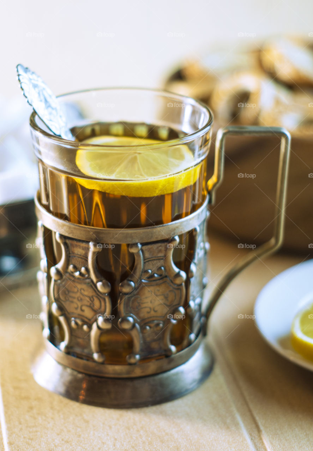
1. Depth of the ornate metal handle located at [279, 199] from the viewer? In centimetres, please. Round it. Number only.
29
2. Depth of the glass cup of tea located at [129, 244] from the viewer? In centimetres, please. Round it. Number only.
27
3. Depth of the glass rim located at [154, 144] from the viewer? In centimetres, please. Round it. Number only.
25
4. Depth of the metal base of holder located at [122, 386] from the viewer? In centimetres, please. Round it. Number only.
29
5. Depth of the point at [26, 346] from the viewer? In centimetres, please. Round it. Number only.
32
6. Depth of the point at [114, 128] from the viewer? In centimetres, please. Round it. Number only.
31
